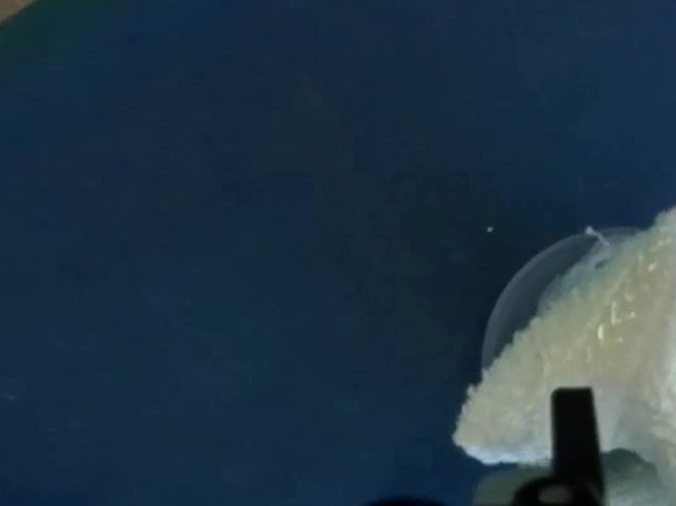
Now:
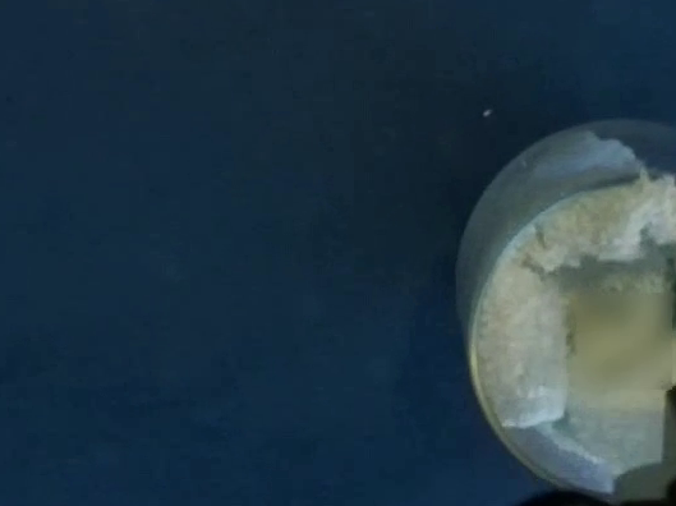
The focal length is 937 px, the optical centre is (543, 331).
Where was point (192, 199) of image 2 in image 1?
[245, 329]
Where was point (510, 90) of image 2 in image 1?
[509, 208]
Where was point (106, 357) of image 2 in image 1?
[180, 472]
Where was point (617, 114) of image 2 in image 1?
[603, 217]
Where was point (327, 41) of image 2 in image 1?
[351, 185]
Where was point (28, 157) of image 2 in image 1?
[103, 308]
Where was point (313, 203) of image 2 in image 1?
[350, 321]
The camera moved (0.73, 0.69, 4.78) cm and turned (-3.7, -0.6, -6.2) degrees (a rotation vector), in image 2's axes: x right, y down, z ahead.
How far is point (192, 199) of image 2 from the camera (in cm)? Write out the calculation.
In image 1: (245, 329)
Lens distortion: small
Corrected for the turn = (245, 329) rotated by (3.7, 0.6, 6.2) degrees = (260, 237)
Parallax in x = 260 − 192 = 68 px
Pixels from centre = 260 − 543 = -283 px
Depth = (focal length × move right − pixels from centre × move ahead) / parallax = (937 × 0.73 − (-283) × 4.78) / 68 = (684.01 − (-1352.74)) / 68 = 2036.75 / 68 = 30.0 cm
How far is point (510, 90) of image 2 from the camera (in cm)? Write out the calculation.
In image 1: (509, 208)
Lens distortion: small
Corrected for the turn = (509, 208) rotated by (3.7, 0.6, 6.2) degrees = (535, 144)
Parallax in y = 144 − 90 = 54 px
Pixels from centre = 144 − 331 = -187 px
Depth = (focal length × move down − pixels from centre × move ahead) / parallax = (937 × 0.69 − (-187) × 4.78) / 54 = (646.53 − (-893.86)) / 54 = 1540.39 / 54 = 28.5 cm
